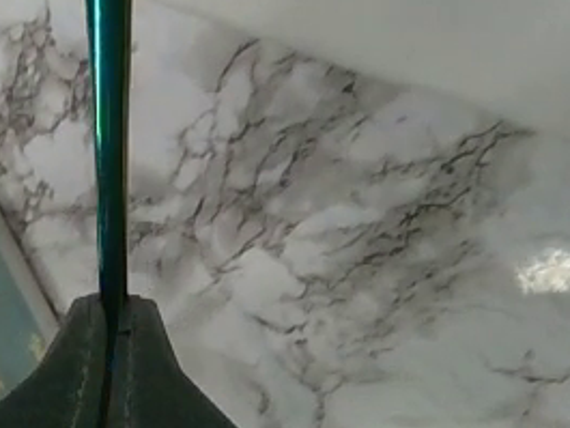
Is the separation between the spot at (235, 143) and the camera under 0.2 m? No.
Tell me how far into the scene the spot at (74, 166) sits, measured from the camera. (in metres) Approx. 0.426 m.
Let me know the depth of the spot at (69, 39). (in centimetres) Approx. 38.5 cm.
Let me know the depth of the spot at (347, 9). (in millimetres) Approx. 288 mm.
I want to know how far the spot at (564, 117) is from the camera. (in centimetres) Approx. 26.1 cm.
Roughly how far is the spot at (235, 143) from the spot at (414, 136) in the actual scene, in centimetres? Approx. 8.2 cm.
